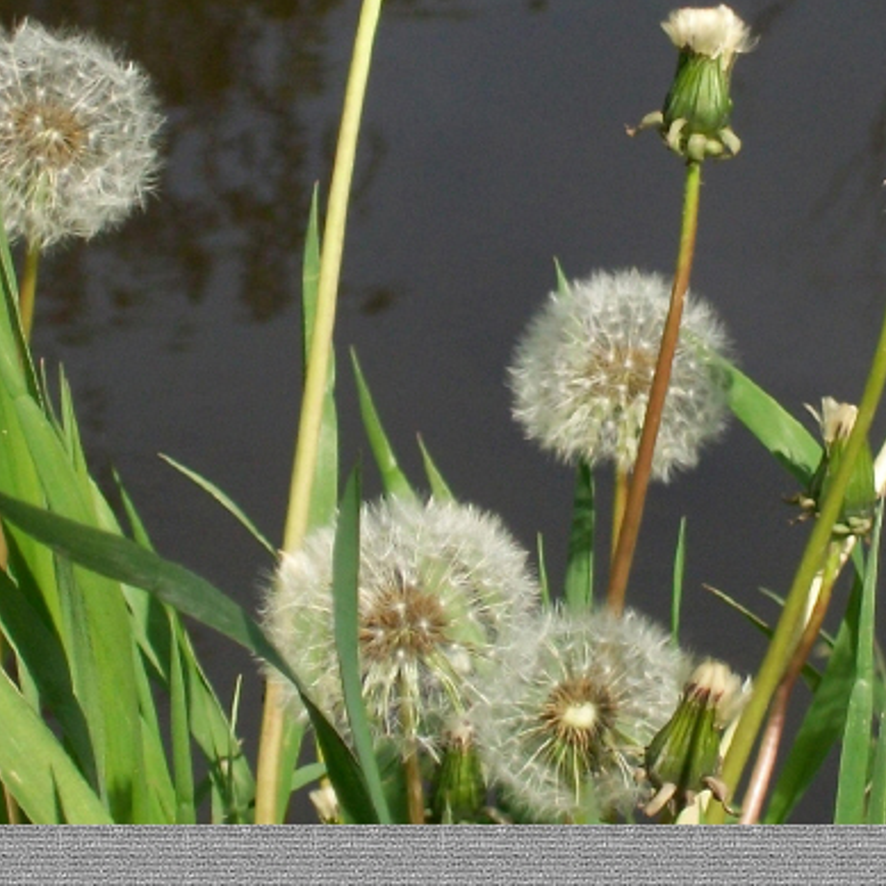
Between the dandelion seed at (404, 613) and the dandelion stem at (324, 342), what's the distance? Close to 2.0 inches.
What is the distance between the point at (768, 276) and the point at (447, 613), measured point to point? I get 10.5 inches.
Q: distance between the point at (821, 367) and the point at (465, 283)? That's roughly 4.6 inches.
Assess if the point at (768, 276) is at a larger distance from the camera than the dandelion stem at (324, 342). True or false? true
Let me know the depth of the dandelion seed at (404, 613). I'd say 14.1 inches.
The point at (821, 367) vs the point at (447, 613): is the first one nearer the camera? True or false? false
Depth reading at the point at (465, 283)? Approximately 24.9 inches.
